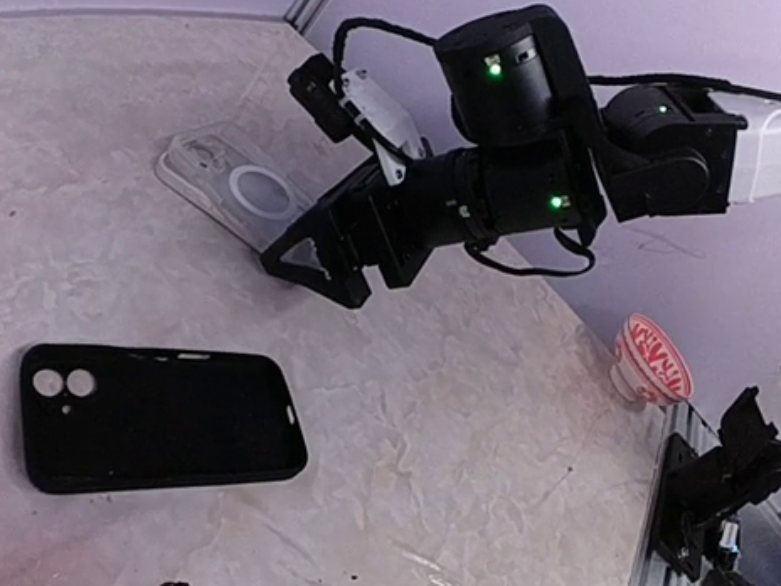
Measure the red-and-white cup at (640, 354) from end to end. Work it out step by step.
Real size ≈ 9.5 cm
Edges: (625, 324), (665, 404)
Size in the image = √((665 − 625)² + (404 − 324)²) = 89 px
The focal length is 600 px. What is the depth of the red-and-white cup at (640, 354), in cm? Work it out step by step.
Distance from the camera = focal length × real size / size in the image = 600 × 9.5 / 89 = 64.0 cm
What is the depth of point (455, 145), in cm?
75.8
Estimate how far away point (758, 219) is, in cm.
64.0
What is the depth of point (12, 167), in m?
0.299
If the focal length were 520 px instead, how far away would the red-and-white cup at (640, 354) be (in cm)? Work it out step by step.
Distance from the camera = focal length × real size / size in the image = 520 × 9.5 / 89 = 55.5 cm
